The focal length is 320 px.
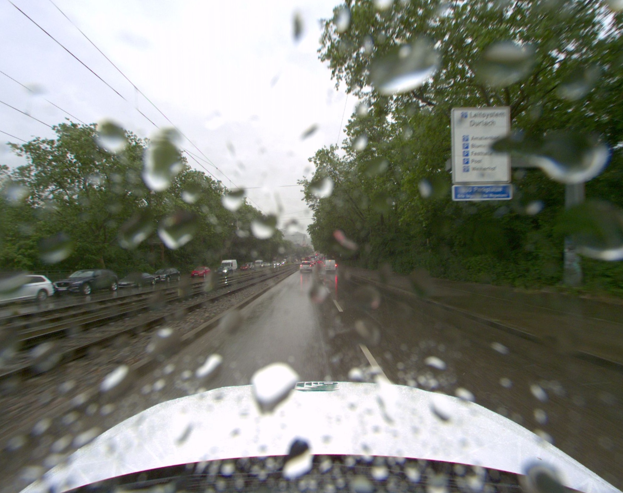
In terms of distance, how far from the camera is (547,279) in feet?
38.9

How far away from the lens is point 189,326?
6.94m

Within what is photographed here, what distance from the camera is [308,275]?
4529cm

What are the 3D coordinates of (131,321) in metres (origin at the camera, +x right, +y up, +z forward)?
(-4.73, -1.93, 8.12)

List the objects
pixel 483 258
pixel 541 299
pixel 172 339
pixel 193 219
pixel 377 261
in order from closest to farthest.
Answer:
1. pixel 172 339
2. pixel 541 299
3. pixel 483 258
4. pixel 193 219
5. pixel 377 261

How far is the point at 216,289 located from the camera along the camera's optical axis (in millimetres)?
17151

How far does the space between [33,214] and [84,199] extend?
6.11 metres

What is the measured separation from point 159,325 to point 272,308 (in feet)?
12.2

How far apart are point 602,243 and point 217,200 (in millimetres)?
50365

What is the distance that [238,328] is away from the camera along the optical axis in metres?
7.29

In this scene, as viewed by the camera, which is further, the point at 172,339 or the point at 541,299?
the point at 541,299

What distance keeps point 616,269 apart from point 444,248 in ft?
36.2

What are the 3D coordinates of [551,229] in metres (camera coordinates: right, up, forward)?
(9.24, 0.63, 12.38)

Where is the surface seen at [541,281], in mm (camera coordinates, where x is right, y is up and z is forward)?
(8724, -1347, 12125)

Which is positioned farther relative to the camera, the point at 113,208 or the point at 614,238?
the point at 113,208

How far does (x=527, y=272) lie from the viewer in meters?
12.6

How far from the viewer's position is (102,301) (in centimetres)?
1234

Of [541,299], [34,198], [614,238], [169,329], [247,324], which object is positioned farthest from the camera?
[34,198]

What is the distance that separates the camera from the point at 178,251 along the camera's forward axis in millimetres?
48032

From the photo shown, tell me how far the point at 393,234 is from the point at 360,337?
27.9 meters

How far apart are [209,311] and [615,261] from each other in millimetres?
11806

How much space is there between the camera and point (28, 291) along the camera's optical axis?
15812mm

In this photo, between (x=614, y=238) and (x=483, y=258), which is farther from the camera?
(x=483, y=258)
